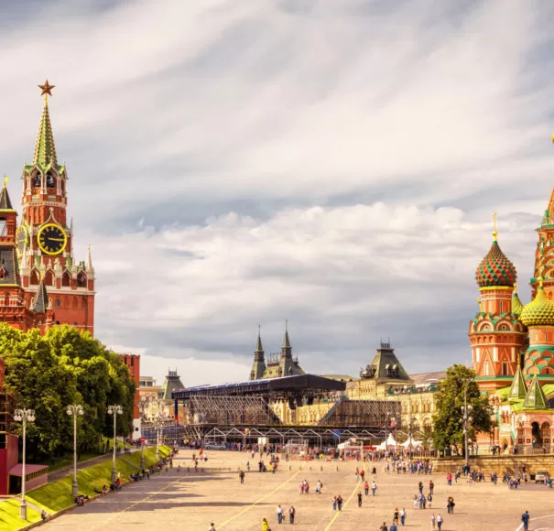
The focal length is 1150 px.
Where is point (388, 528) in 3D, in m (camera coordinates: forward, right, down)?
(70.38, 6.85, 16.14)

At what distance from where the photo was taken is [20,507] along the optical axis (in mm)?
75125

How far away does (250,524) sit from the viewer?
7338cm

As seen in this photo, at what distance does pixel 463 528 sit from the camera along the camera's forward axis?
71688 millimetres

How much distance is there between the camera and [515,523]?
74625 mm

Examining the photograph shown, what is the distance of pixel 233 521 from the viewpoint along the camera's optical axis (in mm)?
75250

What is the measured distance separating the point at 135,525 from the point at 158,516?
5489 mm

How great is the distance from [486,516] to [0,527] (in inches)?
1274

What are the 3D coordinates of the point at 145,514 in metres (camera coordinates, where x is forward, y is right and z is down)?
(79.31, -9.11, 17.24)

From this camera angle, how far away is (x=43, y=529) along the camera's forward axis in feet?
234

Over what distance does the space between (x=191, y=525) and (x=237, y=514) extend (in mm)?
6955

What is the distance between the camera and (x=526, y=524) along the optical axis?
2741 inches

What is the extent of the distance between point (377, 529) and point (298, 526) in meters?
5.31

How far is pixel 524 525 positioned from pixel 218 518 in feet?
66.4

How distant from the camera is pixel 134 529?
70125mm

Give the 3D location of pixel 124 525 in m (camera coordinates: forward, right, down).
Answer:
(72.00, -9.54, 16.34)

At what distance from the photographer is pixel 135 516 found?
78000 mm

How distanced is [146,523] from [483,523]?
2185 centimetres
